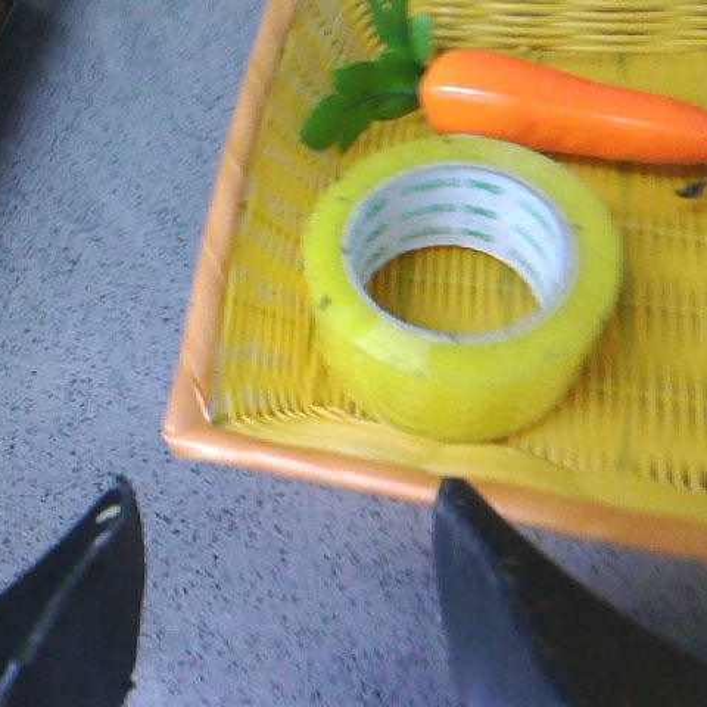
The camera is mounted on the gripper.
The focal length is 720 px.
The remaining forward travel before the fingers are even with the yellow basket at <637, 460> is 14cm.
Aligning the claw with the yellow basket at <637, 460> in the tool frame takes 14cm to the right and 7cm down.
